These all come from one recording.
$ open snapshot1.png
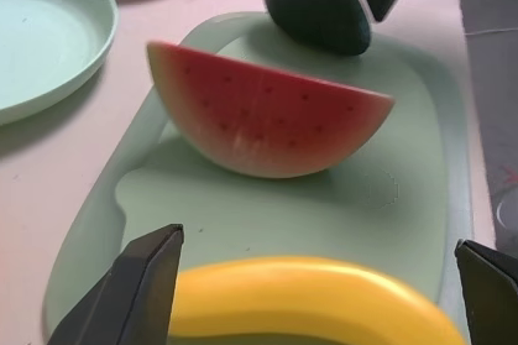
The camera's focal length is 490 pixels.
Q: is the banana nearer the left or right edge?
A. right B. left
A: A. right
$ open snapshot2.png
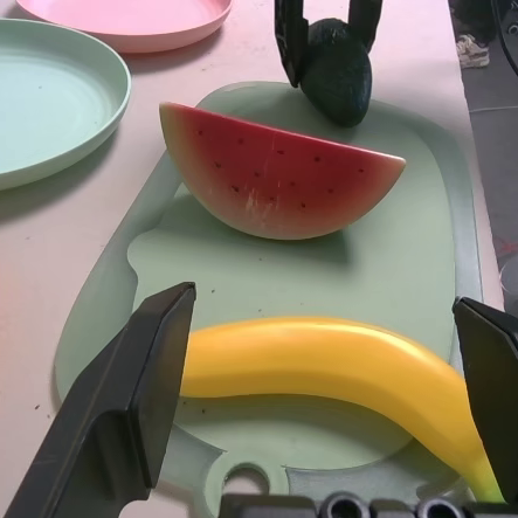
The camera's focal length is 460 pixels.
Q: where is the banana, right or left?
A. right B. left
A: A. right
